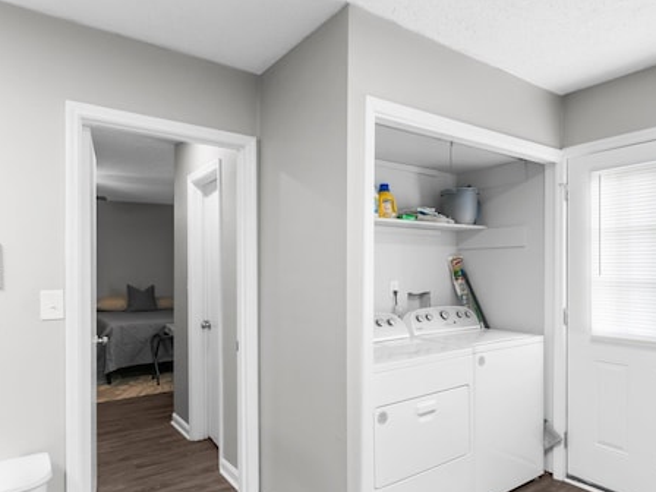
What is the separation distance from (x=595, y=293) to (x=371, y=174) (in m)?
1.59

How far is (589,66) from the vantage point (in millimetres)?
2423

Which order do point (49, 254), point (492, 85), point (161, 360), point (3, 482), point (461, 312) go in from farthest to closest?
point (161, 360) → point (461, 312) → point (492, 85) → point (49, 254) → point (3, 482)

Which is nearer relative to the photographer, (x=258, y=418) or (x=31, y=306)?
(x=31, y=306)

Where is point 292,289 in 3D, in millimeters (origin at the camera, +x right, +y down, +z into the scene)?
(-169, 214, 2281)

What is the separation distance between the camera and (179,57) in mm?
2426

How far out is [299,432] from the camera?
86.0 inches

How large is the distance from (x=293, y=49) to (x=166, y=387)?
171 inches

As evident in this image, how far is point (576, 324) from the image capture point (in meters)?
2.64

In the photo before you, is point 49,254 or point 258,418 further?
point 258,418

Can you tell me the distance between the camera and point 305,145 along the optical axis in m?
2.21

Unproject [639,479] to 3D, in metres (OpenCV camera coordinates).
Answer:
(1.69, 1.27, 2.30)

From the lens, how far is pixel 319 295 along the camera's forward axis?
2.06 meters

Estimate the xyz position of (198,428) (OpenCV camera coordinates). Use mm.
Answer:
(-992, 1414, 3615)

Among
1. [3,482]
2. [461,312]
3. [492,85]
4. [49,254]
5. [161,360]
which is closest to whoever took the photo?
[3,482]

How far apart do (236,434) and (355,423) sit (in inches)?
46.5

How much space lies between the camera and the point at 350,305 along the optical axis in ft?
6.25

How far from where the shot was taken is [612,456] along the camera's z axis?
7.97ft

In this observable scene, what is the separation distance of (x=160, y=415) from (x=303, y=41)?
139 inches

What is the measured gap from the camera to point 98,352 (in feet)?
19.0

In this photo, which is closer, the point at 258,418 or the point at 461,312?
the point at 258,418

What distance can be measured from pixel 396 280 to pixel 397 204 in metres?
0.52

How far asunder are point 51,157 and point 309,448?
1.69 meters
